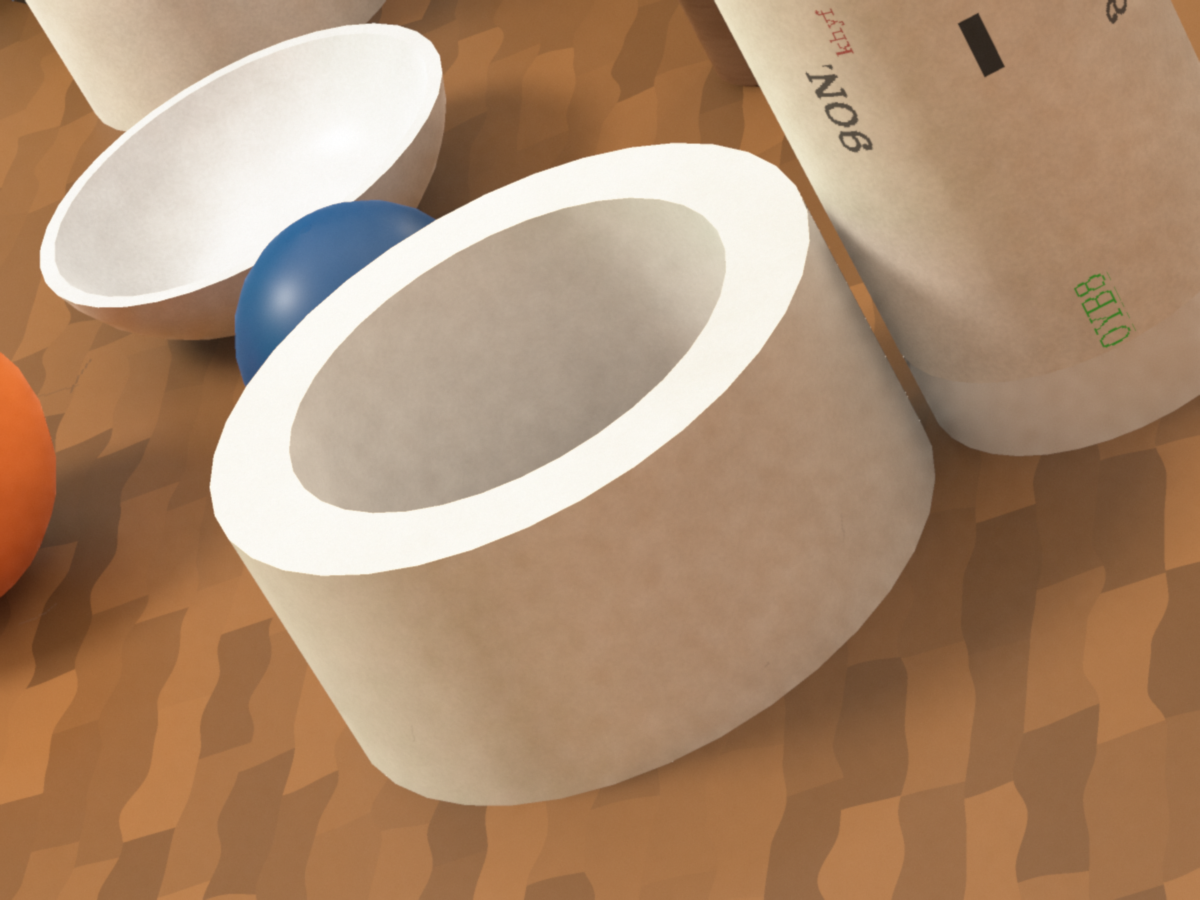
From the look of it, the bowl located at column 243, row 175 is 35.9 inches from the camera.
The vector from the bowl located at column 243, row 175 to the spot at pixel column 320, row 321 has a length of 6.2 inches.
The spot at pixel column 809, row 78 lies at roughly 27.2 inches from the camera.
From the look of it, the spot at pixel column 1089, row 194 is 27.4 inches from the camera.
From the lens, the spot at pixel column 683, row 894 is about 26.6 inches away.
Of the spot at pixel column 657, row 737 and the spot at pixel column 596, row 144, the one sitting further away is the spot at pixel column 596, row 144.
In this image, the depth of the spot at pixel column 320, row 321 is roughly 29.9 inches.
